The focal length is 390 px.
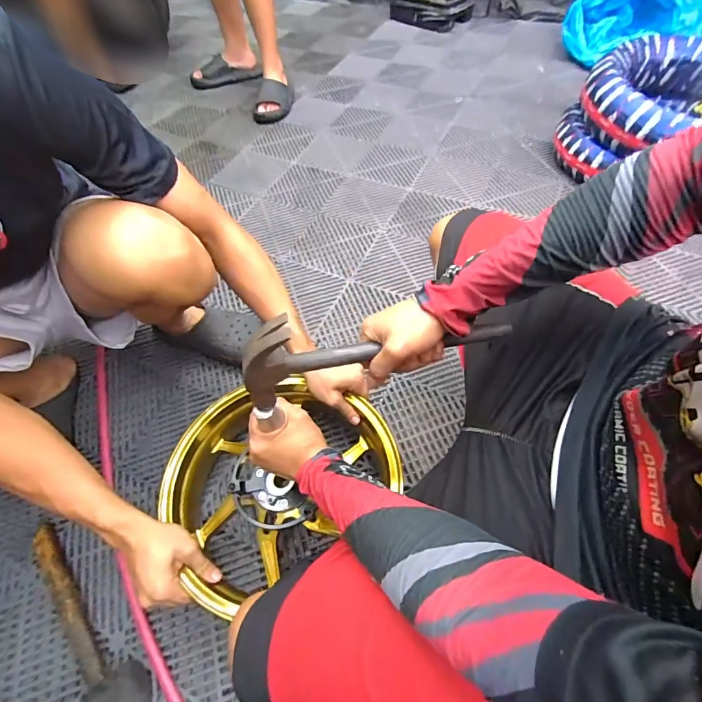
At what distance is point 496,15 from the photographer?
1699 mm

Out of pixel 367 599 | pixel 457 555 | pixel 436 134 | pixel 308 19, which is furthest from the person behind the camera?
pixel 308 19

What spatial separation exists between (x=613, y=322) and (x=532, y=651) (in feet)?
1.16

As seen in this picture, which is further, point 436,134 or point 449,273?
point 436,134

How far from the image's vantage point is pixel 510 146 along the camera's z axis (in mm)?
1221

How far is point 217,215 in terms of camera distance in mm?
572

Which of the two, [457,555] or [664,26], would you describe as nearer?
[457,555]

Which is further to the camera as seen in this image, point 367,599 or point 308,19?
point 308,19

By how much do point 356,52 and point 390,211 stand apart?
98.5 cm

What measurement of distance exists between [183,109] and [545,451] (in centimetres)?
165.0

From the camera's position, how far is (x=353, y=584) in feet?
1.29

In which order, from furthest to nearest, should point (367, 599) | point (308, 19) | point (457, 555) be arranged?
point (308, 19)
point (367, 599)
point (457, 555)

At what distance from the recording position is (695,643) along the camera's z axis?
0.18 meters

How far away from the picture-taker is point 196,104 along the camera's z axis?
1.47 m

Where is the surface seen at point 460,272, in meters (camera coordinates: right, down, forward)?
(0.108, -0.078, 0.390)

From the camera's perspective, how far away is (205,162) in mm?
1281

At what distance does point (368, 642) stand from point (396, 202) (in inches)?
40.22

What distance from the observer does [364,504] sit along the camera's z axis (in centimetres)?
38.3

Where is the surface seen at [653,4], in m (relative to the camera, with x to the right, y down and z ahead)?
(1.058, -1.212, 1.379)

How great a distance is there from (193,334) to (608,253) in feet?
2.38

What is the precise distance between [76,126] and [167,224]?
0.12 meters

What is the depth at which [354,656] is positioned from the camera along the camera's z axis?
35.2 centimetres

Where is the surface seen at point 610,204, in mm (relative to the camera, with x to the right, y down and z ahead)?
(230, -130, 350)
